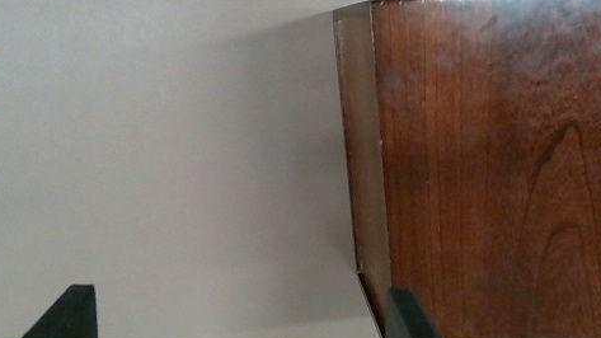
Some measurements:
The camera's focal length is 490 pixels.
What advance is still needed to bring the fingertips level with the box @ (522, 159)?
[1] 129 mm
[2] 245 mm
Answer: [2] 245 mm
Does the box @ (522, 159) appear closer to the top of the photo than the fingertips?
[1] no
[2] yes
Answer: [2] yes
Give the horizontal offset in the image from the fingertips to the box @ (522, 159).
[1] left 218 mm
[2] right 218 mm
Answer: [2] right 218 mm
